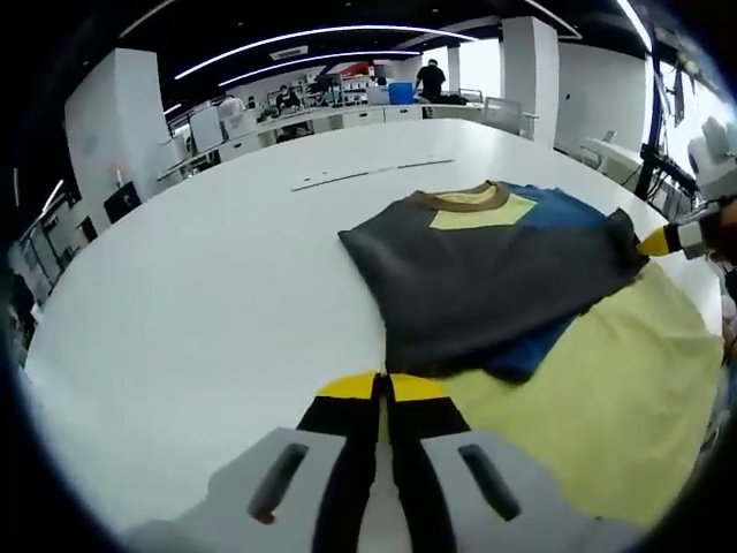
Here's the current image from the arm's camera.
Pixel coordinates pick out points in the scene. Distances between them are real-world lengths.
point-to-point distance the spot at pixel column 352, row 91–the spot at pixel column 526, row 161: 5351 millimeters
the spot at pixel column 526, row 161 depth value: 406 millimeters
measured depth of the spot at pixel column 456, row 98: 2110 millimeters
camera depth of the spot at pixel column 202, row 396: 125 millimeters
